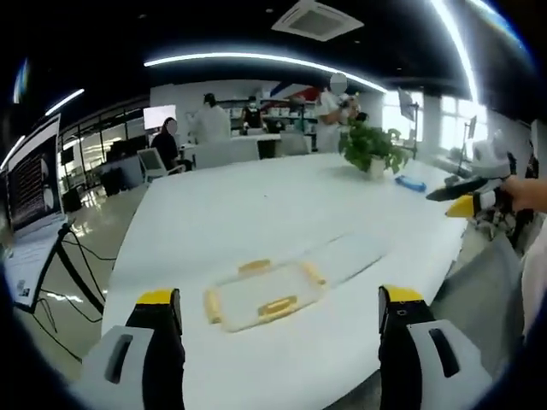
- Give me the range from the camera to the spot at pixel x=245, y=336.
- The spot at pixel x=245, y=336 sits about 20.4 centimeters away.
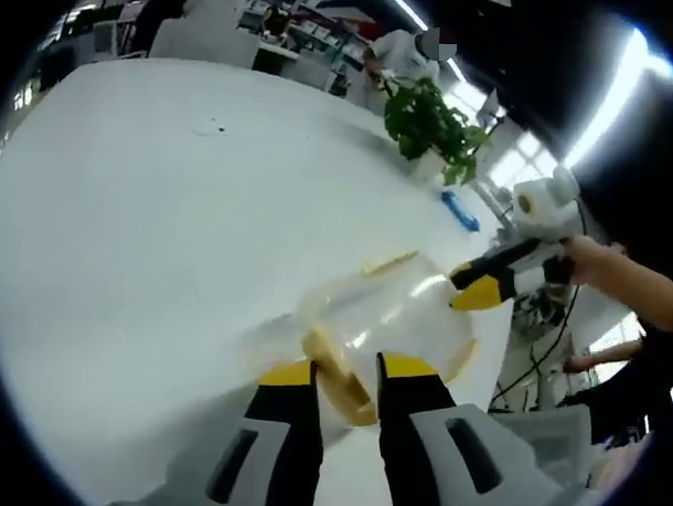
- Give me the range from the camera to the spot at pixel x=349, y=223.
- The spot at pixel x=349, y=223 sits about 32.9 centimeters away.
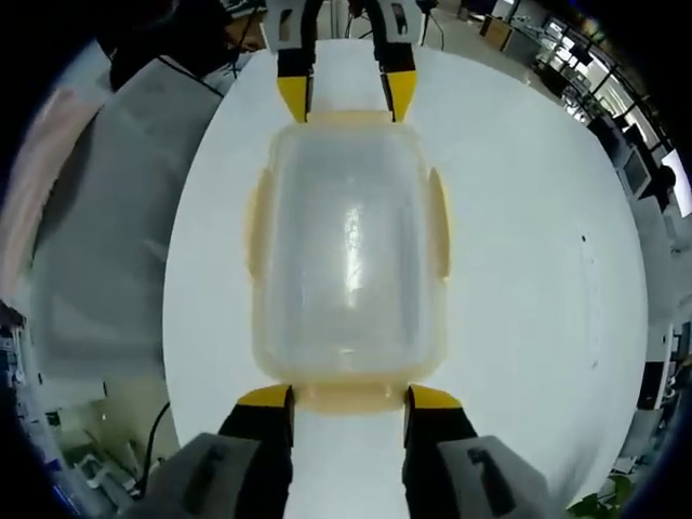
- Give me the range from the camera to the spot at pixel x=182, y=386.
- The spot at pixel x=182, y=386 sits about 17.2 centimeters away.
